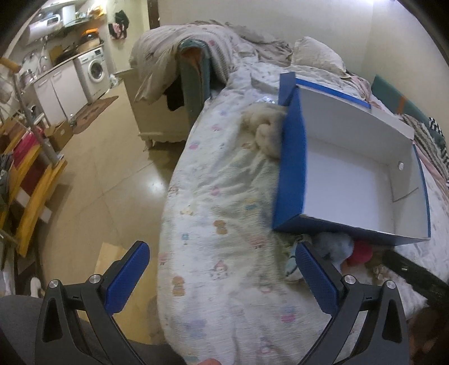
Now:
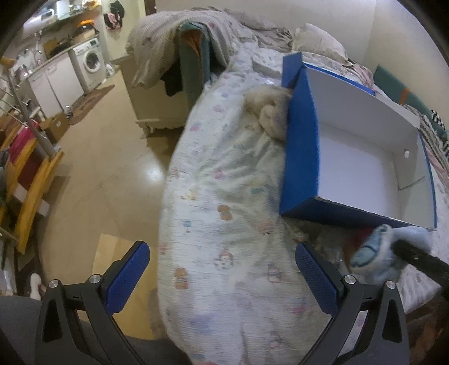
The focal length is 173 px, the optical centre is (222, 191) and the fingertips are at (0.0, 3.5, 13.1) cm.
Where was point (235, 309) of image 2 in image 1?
[227, 316]
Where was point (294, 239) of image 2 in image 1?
[285, 253]
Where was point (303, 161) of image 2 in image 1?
[293, 180]
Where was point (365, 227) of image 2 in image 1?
[354, 241]
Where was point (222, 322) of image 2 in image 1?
[215, 327]
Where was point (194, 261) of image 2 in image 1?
[191, 271]
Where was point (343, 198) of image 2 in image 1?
[328, 215]
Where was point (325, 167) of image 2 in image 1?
[316, 184]
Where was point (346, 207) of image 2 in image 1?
[330, 223]
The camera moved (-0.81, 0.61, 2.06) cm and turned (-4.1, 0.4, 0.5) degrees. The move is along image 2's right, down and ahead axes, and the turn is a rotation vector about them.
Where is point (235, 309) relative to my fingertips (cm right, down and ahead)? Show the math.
Match in image 1: (227, 316)
Lens distortion: too large to triangulate
Depth by eye ~ 17.5 cm
Right of the camera ~ 1.5 cm
Down from the camera ~ 14.4 cm
From the fingertips = (right, down, depth) - fingertips = (1.5, 14.4, 17.5) - (0.0, 3.5, 13.1) = (1.5, 10.9, 4.4) cm
Between the fingers? no
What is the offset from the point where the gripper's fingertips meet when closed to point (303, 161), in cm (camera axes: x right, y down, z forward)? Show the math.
Match in image 1: (293, 180)
Lens distortion: too large to triangulate
Depth by eye ~ 19.9 cm
Right of the camera ~ 10.1 cm
Down from the camera ~ -3.8 cm
From the fingertips = (right, down, depth) - fingertips = (10.1, -3.8, 19.9) - (0.0, 3.5, 13.1) = (10.1, -7.3, 6.8) cm
Between the fingers? no
